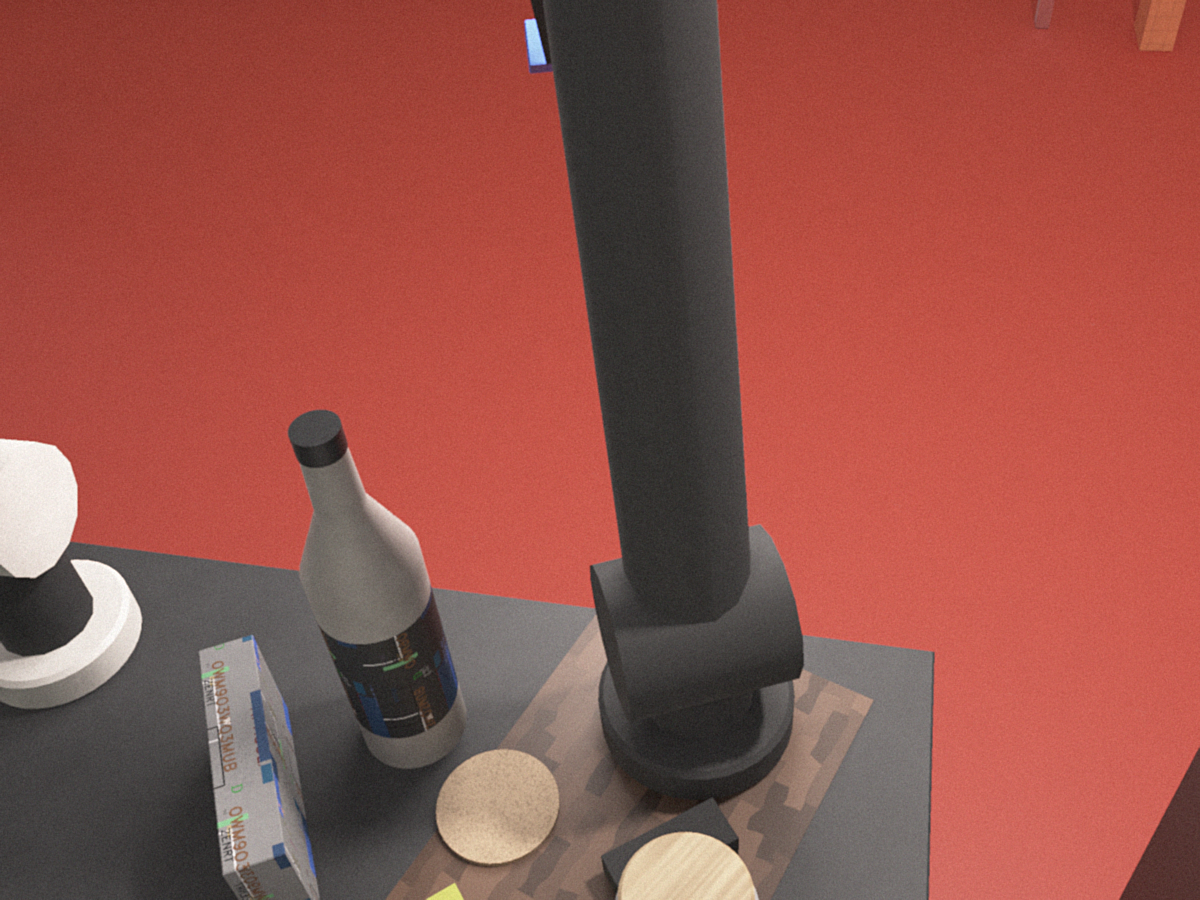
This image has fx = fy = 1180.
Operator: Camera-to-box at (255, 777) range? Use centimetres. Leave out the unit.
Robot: 73.9
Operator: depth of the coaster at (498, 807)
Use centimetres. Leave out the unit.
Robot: 81.0
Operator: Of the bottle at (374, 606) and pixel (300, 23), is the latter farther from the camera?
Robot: yes
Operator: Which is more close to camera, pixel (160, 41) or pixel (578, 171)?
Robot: pixel (578, 171)
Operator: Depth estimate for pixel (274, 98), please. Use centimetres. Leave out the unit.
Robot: 299.3
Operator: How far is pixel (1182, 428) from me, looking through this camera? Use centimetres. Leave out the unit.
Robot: 193.6
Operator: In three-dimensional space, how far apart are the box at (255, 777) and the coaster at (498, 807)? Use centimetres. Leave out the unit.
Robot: 16.7
